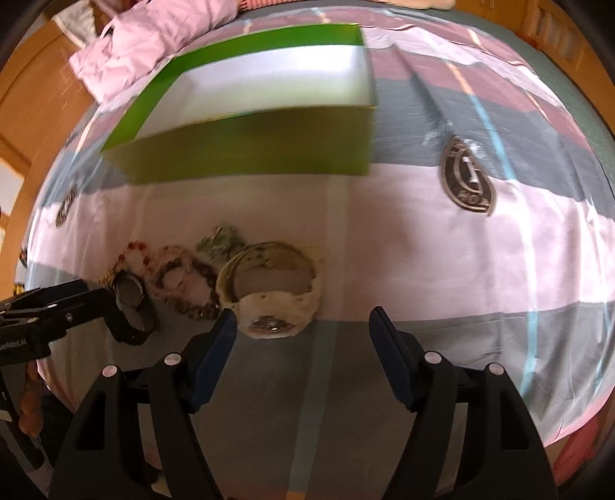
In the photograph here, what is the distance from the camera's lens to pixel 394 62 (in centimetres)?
24.2

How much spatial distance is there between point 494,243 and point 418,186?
0.082 metres

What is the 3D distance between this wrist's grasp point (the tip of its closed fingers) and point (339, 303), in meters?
0.036

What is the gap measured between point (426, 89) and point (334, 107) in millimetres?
172

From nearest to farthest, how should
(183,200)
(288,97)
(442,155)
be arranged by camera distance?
1. (442,155)
2. (183,200)
3. (288,97)

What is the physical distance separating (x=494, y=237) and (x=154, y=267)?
0.984ft

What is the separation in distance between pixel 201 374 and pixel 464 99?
1.215 feet

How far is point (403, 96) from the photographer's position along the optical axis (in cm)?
21.4

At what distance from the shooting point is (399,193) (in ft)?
0.577

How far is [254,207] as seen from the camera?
19.0 centimetres

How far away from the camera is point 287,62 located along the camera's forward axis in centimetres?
24.7

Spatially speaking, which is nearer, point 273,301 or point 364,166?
point 273,301

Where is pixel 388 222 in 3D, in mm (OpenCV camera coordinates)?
(63, -22, 170)

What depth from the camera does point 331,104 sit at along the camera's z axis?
222 millimetres

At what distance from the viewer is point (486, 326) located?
0.125m

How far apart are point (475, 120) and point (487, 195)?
4.49 inches

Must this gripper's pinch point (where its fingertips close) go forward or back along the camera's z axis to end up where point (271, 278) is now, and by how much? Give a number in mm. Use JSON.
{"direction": "forward", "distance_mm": 39}

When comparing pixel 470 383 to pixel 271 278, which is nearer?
pixel 470 383

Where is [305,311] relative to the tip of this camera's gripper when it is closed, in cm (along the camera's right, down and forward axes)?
(0.0, -0.3, 0.1)

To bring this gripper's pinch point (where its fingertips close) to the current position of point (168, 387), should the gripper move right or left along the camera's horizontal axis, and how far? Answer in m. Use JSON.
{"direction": "left", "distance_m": 0.043}

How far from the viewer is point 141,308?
6.81 inches

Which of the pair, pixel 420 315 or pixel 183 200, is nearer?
pixel 420 315

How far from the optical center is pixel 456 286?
0.142 m

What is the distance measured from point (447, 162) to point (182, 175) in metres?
0.251

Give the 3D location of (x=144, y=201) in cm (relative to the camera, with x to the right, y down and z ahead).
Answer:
(-17.7, -5.5, 21.7)

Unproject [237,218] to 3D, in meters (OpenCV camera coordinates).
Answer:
(-0.055, -0.027, 0.190)

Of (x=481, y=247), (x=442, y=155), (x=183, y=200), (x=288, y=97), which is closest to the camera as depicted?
(x=481, y=247)
